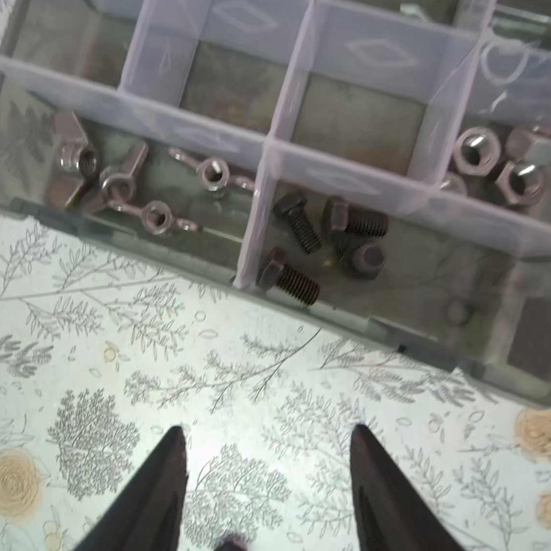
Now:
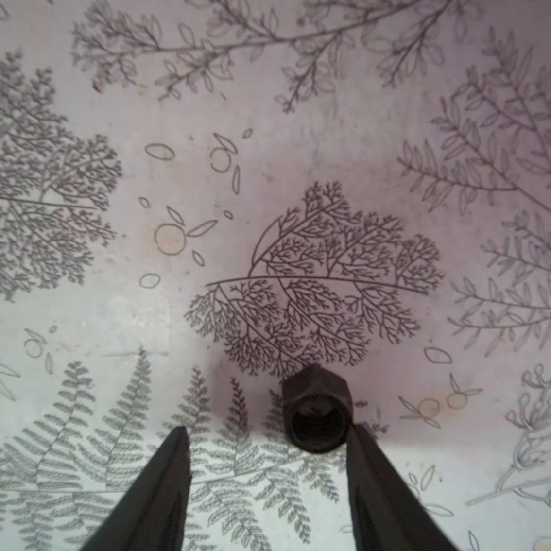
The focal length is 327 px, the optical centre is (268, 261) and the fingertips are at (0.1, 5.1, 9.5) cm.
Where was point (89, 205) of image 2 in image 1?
[124, 453]
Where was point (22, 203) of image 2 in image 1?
[93, 452]
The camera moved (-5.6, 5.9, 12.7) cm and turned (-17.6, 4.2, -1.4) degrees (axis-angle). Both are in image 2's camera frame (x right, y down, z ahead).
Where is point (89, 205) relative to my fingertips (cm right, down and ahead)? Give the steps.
In image 1: (124, 453)
Lens distortion: small, but non-square pixels can throw off triangulation
Depth: about 9.5 cm
Right of the camera = (x - centre x) * depth / focal length = (89 - 268) * 9.5 / 327 = -5.2 cm
Down from the camera = (y - centre y) * depth / focal length = (205 - 261) * 9.5 / 327 = -1.6 cm
Offset = (right, down, depth) - fingertips = (-5.2, -1.6, 9.5) - (0.1, 5.1, 9.5) = (-5.3, -6.7, 0.0) cm
Between the fingers? no
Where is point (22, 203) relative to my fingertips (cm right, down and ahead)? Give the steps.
In image 1: (93, 452)
Lens distortion: small, but non-square pixels can throw off triangulation
Depth: about 9.5 cm
Right of the camera = (x - centre x) * depth / focal length = (22 - 268) * 9.5 / 327 = -7.1 cm
Down from the camera = (y - centre y) * depth / focal length = (203 - 261) * 9.5 / 327 = -1.7 cm
Offset = (right, down, depth) - fingertips = (-7.1, -1.7, 9.5) - (0.1, 5.1, 9.5) = (-7.2, -6.8, 0.0) cm
Between the fingers? no
